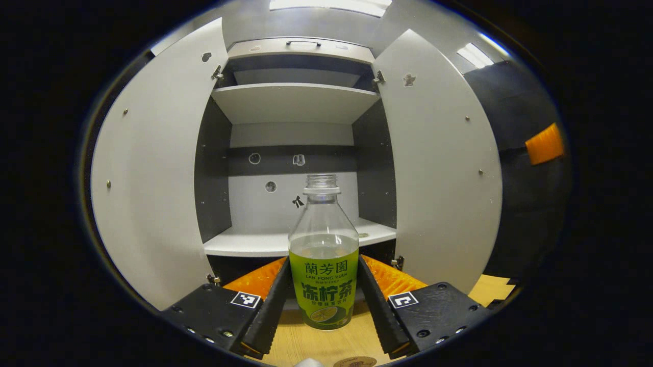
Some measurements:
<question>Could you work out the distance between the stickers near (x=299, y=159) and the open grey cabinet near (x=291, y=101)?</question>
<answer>The stickers near (x=299, y=159) and the open grey cabinet near (x=291, y=101) are 24.2 cm apart.</answer>
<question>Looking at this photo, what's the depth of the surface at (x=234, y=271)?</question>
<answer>From the look of it, the surface at (x=234, y=271) is 38.8 cm from the camera.</answer>
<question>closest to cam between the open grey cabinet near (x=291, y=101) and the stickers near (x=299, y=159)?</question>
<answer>From the camera's viewpoint, the closer of the open grey cabinet near (x=291, y=101) and the stickers near (x=299, y=159) is the open grey cabinet.</answer>
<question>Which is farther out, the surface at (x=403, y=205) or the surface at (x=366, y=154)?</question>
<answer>For the surface at (x=403, y=205) versus the surface at (x=366, y=154), the deeper object is the surface at (x=366, y=154).</answer>
